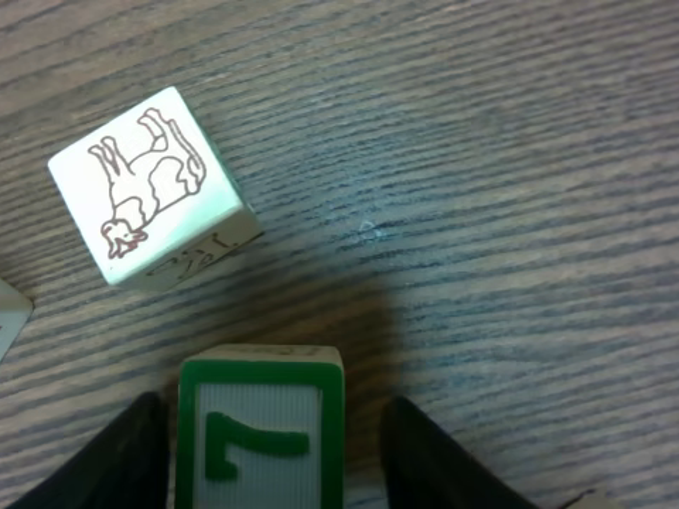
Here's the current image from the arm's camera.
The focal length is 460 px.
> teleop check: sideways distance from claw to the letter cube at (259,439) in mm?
left: 4 millimetres
